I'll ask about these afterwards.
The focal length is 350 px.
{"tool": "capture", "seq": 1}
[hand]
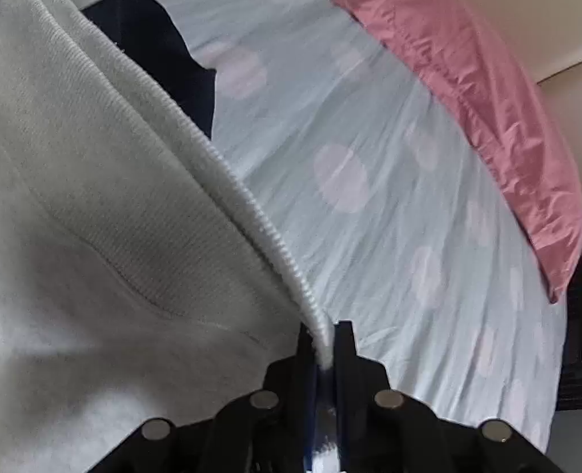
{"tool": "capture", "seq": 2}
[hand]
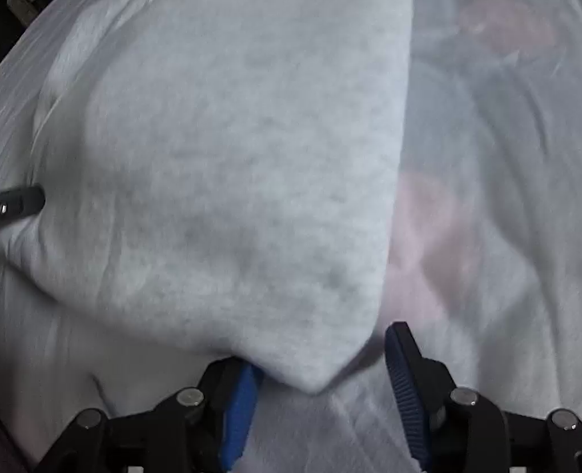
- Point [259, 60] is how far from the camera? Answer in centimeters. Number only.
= 12.6
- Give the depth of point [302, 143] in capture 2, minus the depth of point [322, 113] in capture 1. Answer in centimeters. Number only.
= -25.2
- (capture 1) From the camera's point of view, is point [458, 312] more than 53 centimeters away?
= no
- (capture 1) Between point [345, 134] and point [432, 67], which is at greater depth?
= point [432, 67]
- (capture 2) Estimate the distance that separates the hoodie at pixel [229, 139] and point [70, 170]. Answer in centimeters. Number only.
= 8.4
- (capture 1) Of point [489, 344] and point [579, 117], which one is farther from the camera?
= point [579, 117]
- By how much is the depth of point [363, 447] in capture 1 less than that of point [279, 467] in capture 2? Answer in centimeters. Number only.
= 5.6
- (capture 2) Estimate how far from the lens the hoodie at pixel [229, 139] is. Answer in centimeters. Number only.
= 11.7
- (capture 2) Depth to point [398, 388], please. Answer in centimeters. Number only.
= 9.4
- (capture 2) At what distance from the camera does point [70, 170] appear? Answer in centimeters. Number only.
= 13.9
